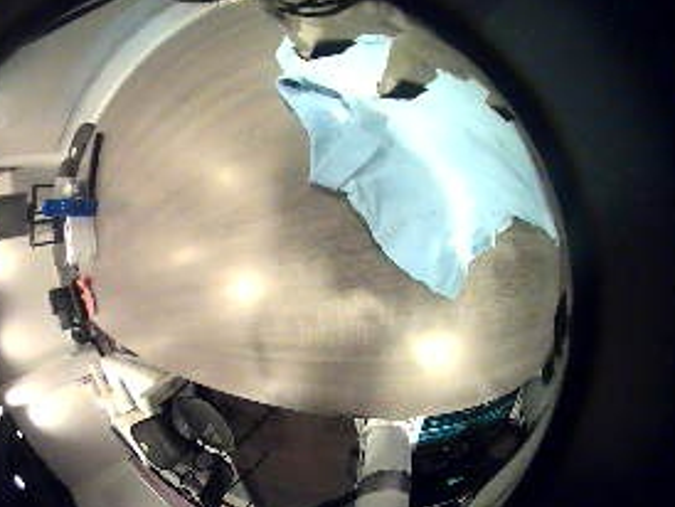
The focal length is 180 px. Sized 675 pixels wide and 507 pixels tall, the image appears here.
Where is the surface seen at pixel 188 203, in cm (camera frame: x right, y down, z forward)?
(-24.3, -10.6, 25.4)

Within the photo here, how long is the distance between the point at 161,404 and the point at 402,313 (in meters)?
1.43

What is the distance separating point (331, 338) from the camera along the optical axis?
0.23 meters

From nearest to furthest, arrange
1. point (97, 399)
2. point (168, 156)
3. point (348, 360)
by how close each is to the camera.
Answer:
1. point (348, 360)
2. point (168, 156)
3. point (97, 399)

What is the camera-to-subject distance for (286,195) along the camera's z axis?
9.46 inches

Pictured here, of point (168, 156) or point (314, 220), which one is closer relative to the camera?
point (314, 220)

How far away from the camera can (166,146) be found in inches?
10.30

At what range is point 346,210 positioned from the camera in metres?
0.23

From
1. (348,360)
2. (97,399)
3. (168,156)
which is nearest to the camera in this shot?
(348,360)

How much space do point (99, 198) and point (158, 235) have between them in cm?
50.3

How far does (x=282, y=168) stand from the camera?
24.1 cm

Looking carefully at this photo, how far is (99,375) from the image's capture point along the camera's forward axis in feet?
2.13

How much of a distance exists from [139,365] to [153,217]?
1702 mm

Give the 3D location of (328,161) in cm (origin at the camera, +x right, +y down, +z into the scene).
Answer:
(-0.2, -10.4, 21.4)

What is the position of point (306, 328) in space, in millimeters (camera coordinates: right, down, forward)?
(-36, 100, 237)

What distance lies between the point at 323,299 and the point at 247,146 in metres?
0.25

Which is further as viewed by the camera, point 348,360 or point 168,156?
point 168,156

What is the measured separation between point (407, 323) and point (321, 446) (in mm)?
1602

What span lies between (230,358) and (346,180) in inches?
12.70

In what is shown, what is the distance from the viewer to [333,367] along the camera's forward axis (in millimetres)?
234

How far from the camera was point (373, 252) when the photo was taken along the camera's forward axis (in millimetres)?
233

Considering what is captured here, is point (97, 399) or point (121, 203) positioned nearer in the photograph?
point (121, 203)

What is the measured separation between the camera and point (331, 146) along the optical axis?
22.6 centimetres
